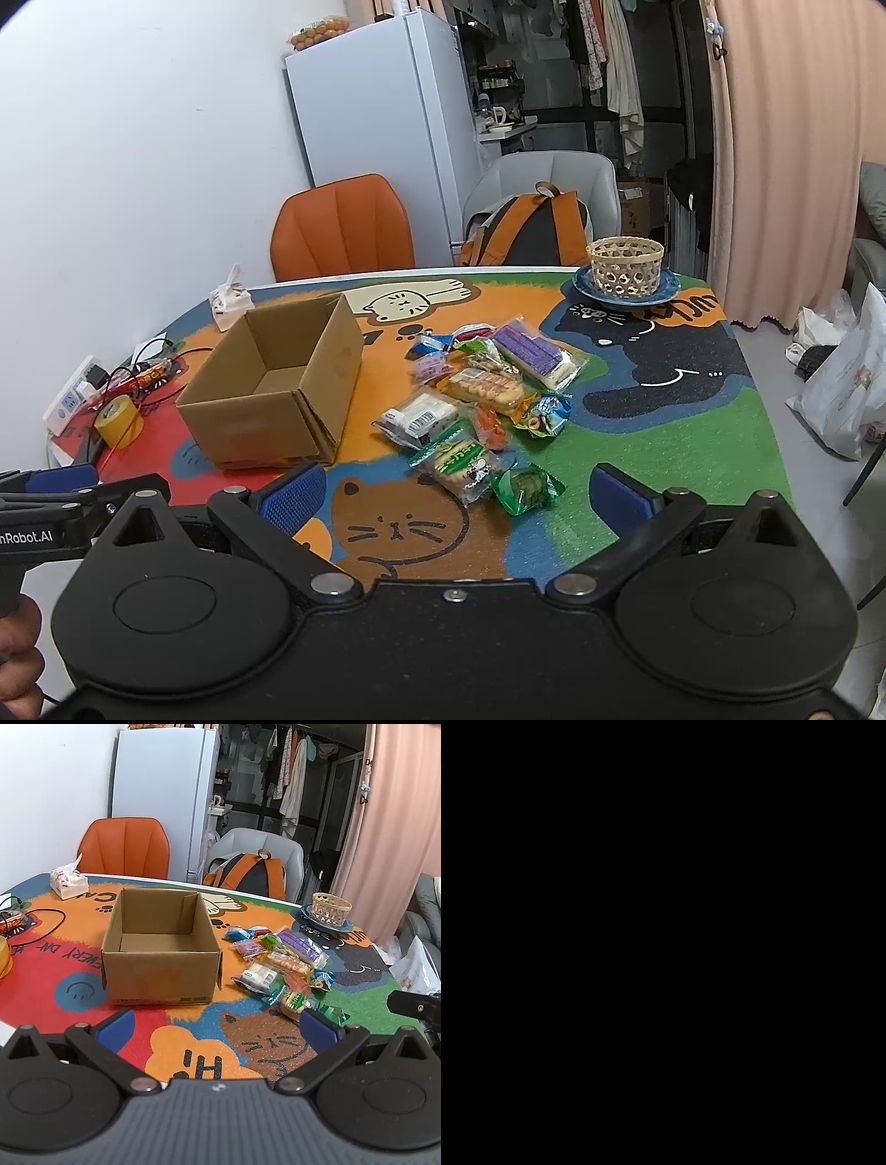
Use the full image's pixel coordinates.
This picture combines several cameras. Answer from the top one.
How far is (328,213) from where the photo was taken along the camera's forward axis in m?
1.292

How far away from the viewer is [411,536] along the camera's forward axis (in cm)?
31.6

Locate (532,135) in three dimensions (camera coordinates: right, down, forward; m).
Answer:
(0.631, -1.838, 2.916)

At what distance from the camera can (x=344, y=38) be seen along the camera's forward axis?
1.016 meters

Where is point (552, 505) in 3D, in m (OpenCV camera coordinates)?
(0.080, 0.115, 0.320)

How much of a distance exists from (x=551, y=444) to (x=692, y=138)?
3275 mm

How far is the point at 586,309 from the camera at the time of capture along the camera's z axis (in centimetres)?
57.6

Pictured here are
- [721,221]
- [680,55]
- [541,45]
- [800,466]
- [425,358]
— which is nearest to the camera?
[425,358]

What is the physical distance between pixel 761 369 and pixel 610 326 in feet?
4.553

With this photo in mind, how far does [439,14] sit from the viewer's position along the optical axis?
1.213 m

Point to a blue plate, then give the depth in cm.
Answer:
(636,300), 51.0 cm

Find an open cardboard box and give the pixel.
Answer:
[276,385]

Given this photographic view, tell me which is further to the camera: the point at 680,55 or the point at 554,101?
the point at 554,101

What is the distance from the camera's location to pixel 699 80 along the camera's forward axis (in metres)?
2.034

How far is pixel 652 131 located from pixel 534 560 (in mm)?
3446

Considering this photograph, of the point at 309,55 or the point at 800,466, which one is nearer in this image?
the point at 800,466

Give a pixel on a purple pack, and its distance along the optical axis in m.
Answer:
[529, 348], 0.460 m

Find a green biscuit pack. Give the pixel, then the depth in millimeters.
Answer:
(459,463), 348 millimeters

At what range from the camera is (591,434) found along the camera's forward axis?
37.6 centimetres

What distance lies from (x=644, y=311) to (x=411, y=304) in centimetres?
36.8

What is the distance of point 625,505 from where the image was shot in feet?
0.331
